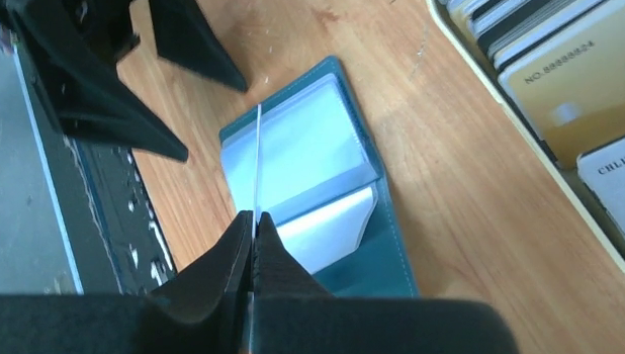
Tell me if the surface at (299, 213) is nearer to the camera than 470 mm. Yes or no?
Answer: yes
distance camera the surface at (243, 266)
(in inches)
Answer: approx. 3.7 in
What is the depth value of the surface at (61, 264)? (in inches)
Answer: approx. 16.3 in
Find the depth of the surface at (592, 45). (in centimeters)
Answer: approx. 16.7 cm
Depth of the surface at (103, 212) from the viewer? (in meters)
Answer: approx. 0.387 m
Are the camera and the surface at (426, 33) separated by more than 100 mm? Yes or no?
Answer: yes
